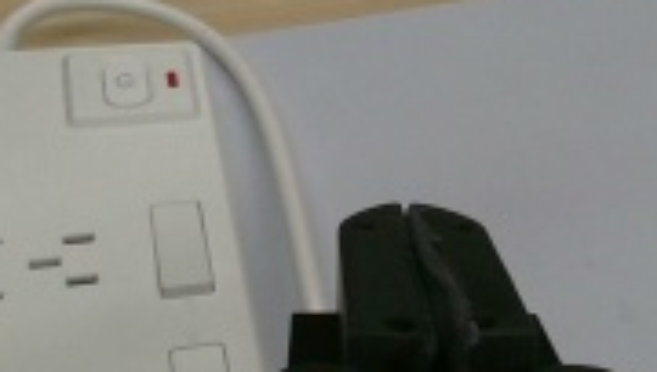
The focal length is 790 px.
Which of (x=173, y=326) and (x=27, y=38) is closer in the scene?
(x=173, y=326)

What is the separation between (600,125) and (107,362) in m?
0.202

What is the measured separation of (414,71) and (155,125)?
108 mm

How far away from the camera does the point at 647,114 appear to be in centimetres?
30.9

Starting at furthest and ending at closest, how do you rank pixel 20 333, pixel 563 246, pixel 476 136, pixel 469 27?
1. pixel 469 27
2. pixel 476 136
3. pixel 563 246
4. pixel 20 333

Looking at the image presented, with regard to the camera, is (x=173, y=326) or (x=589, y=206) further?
(x=589, y=206)

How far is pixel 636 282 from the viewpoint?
0.263 metres

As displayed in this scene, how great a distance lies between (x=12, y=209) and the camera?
8.60 inches

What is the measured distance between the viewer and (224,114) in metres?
0.277

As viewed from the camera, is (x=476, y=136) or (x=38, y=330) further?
(x=476, y=136)

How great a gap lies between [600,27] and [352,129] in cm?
12.5

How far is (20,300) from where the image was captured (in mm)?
203

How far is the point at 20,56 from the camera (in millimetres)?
250

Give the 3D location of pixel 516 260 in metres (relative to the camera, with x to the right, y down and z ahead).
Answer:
(0.063, 0.025, 0.261)

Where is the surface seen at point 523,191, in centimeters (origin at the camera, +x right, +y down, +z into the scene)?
(6.9, 0.2, 27.8)

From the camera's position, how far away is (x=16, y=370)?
0.632 ft

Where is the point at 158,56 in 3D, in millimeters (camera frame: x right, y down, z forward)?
(-53, -40, 256)

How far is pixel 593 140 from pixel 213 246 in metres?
0.155

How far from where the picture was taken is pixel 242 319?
208 millimetres

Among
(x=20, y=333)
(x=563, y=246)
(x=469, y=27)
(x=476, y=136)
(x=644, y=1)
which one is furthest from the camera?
(x=644, y=1)

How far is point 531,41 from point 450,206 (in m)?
0.092

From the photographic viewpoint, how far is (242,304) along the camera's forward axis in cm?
21.1

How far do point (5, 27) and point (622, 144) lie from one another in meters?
0.223
